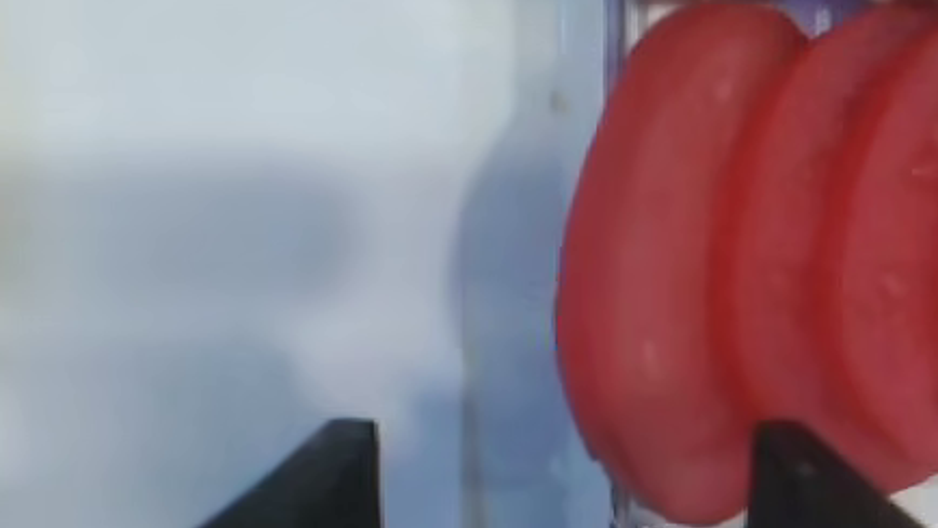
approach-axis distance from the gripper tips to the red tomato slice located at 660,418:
2.6cm
